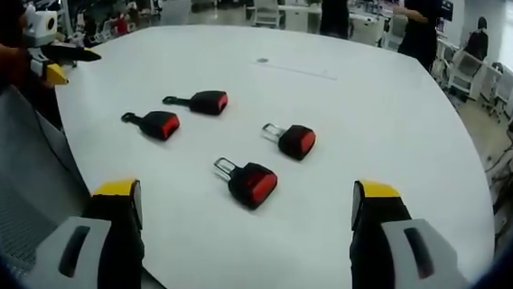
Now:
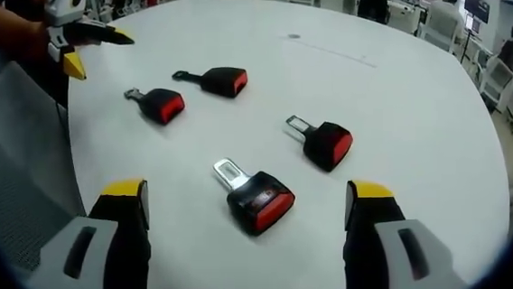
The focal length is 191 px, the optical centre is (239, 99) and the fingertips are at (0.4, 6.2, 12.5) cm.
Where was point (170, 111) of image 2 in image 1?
[169, 128]
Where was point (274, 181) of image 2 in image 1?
[260, 167]
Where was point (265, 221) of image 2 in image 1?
[259, 195]
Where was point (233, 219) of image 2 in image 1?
[233, 199]
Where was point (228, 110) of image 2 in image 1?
[216, 125]
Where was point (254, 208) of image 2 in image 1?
[250, 186]
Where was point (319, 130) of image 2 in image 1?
[288, 131]
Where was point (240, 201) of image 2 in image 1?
[239, 184]
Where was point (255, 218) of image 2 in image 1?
[251, 193]
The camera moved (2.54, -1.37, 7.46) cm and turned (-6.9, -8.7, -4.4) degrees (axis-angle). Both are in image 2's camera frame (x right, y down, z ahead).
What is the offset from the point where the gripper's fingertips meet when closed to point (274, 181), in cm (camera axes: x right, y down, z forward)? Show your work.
Match in image 1: (260, 167)
Lens distortion: small
Without the rotation = (260, 167) rotated by (6.9, 8.7, 4.4) degrees = (284, 146)
Parallax in y = 146 − 181 = -35 px
Pixels from centre = 146 − 99 = 47 px
Depth = (focal length × move down − pixels from centre × move ahead) ÷ parallax = (191 × (-1.37) − 47 × 7.46) ÷ (-35) = (-261.67 − 350.62) ÷ (-35) = -612.29 ÷ (-35) = 17.5 cm
Right of the camera ≈ 3.4 cm
Down from the camera ≈ 8.2 cm
From the fingertips = (right, down, depth) − fingertips = (3.4, 8.2, 17.5) − (0.4, 6.2, 12.5) = (3.0, 2.0, 5.0) cm
Would closing now pinch that exact spot? no
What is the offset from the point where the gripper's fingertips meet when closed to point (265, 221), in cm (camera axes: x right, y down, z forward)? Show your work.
Match in image 1: (259, 195)
Lens distortion: too large to triangulate
Depth ≈ 14.0 cm
Right of the camera ≈ 2.2 cm
Down from the camera ≈ 10.6 cm
From the fingertips = (right, down, depth) − fingertips = (2.2, 10.6, 14.0) − (0.4, 6.2, 12.5) = (1.8, 4.4, 1.5) cm
Would closing now pinch that exact spot? no
